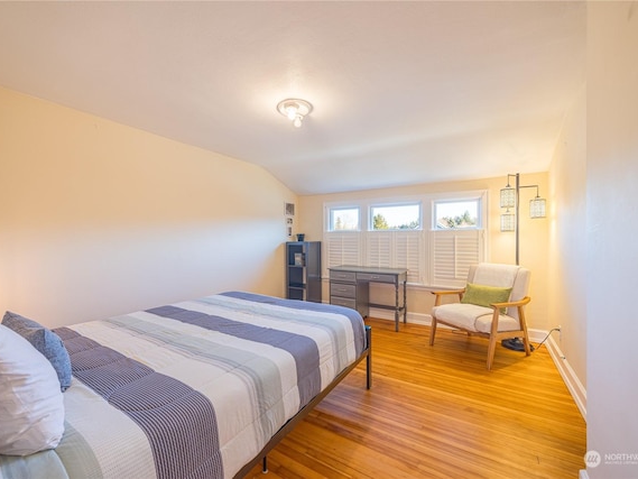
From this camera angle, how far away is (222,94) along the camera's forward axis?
2194 mm

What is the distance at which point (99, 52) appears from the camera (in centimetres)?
166

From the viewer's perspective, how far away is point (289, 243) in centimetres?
490

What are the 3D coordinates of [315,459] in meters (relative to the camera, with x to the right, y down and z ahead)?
(-0.02, 1.30, 1.64)

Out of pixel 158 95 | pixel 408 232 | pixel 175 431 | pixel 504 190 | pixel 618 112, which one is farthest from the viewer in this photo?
pixel 408 232

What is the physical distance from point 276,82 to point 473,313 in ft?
9.57

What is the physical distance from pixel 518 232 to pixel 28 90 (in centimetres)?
514

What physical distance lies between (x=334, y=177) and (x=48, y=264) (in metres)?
3.54

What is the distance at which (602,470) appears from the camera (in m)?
1.26

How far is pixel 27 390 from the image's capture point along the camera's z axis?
776 mm

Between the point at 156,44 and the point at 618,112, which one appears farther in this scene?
the point at 156,44

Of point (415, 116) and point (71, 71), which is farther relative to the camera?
point (415, 116)

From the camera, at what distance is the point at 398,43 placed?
1.63 m

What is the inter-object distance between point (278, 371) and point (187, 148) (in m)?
3.01

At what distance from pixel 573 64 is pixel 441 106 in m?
0.81

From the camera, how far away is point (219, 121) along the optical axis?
8.94 ft

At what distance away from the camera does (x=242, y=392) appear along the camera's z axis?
3.96 ft

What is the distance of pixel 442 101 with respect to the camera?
7.59ft

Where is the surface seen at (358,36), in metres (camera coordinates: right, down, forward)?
(0.21, -1.14, 1.57)

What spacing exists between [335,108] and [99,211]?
2426 mm

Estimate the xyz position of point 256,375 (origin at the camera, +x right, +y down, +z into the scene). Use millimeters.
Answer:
(-301, 643, 1308)

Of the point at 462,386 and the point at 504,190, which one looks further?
the point at 504,190

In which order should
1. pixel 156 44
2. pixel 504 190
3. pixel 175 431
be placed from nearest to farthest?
pixel 175 431 < pixel 156 44 < pixel 504 190
